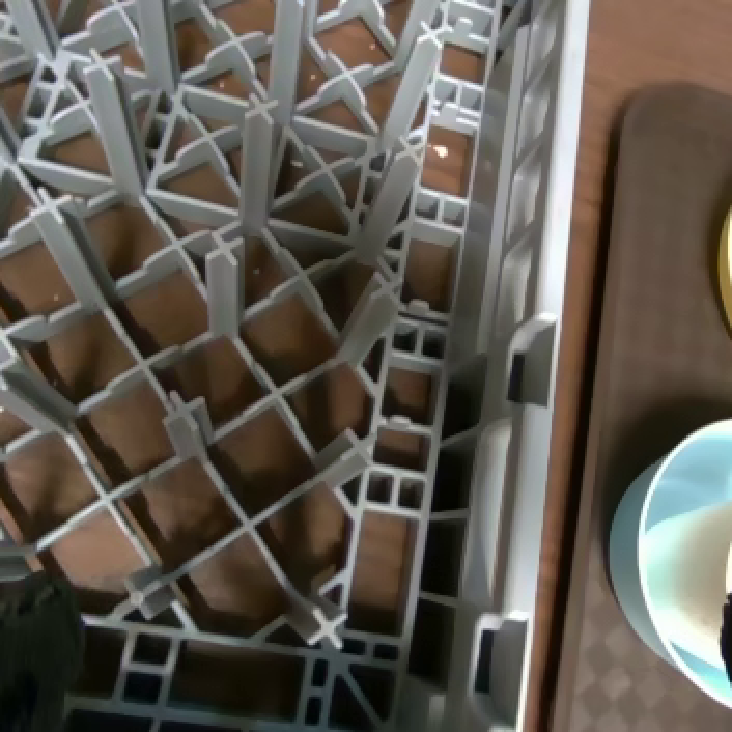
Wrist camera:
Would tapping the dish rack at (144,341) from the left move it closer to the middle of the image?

yes

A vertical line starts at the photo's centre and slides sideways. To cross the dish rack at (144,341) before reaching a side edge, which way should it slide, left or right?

left

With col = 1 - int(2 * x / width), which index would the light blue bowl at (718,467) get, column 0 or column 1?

column 0

